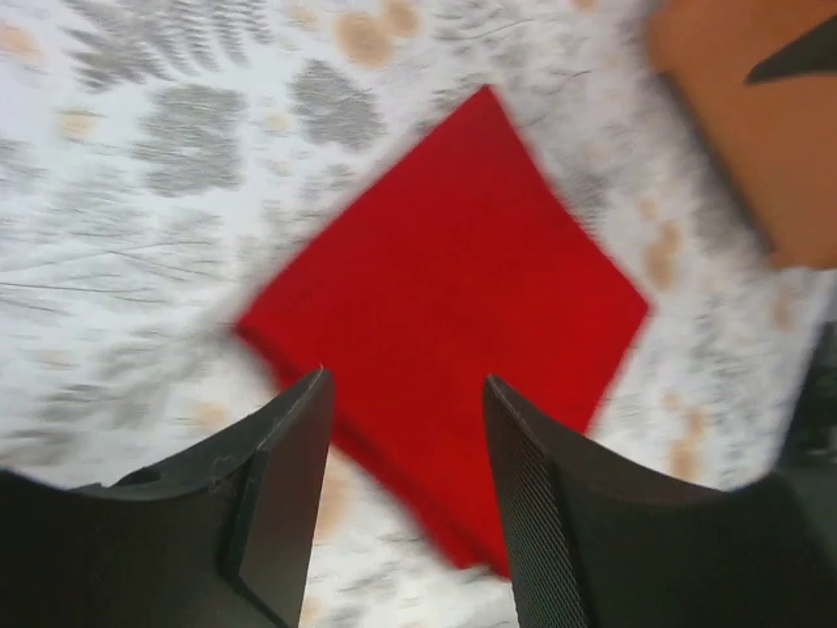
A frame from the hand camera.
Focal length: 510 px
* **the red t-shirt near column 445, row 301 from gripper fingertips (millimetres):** 175
